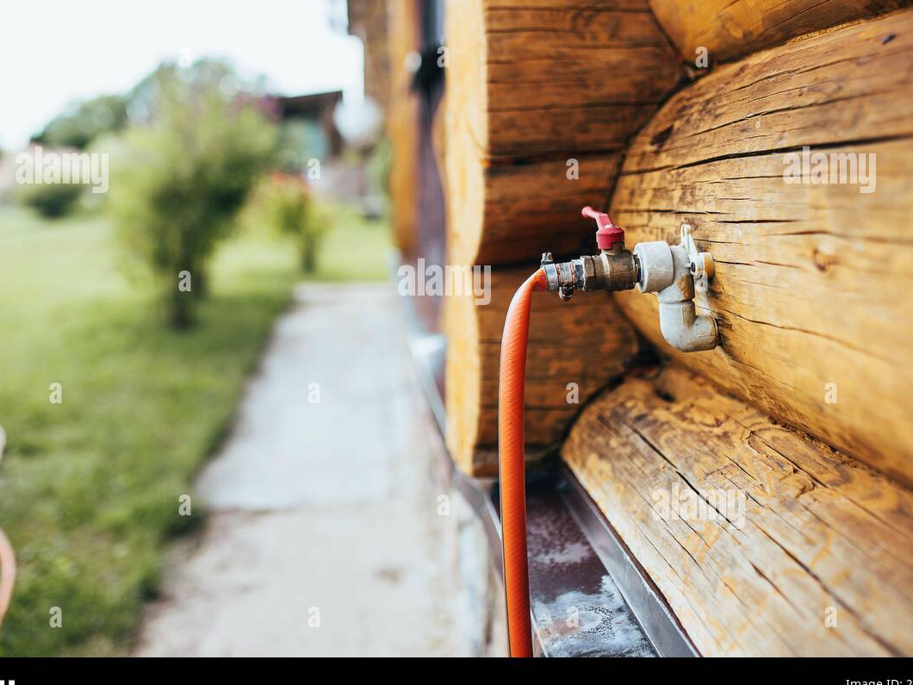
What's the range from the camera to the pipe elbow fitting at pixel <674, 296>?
24.1 in
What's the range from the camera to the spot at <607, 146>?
30.8 in
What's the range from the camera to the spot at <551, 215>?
31.6 in
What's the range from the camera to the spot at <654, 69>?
29.7 in
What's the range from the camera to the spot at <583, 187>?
31.3 in
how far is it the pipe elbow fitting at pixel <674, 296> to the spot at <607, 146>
9.0 in
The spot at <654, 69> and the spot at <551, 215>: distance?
6.6 in
